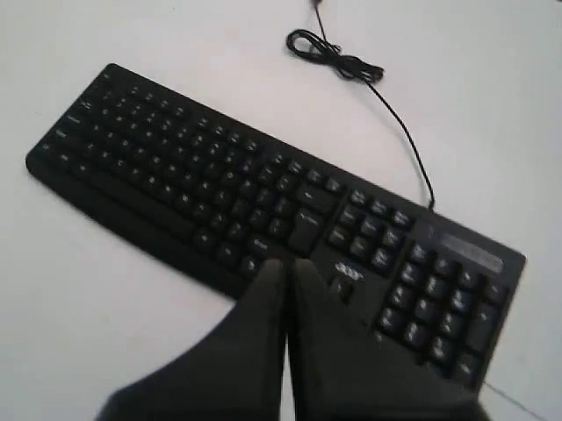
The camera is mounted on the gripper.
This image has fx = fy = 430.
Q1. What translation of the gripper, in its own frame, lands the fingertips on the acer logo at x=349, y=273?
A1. 2.2 inches to the right, 4.2 inches down, 7.8 inches forward

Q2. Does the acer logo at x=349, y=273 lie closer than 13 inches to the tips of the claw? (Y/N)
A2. Y

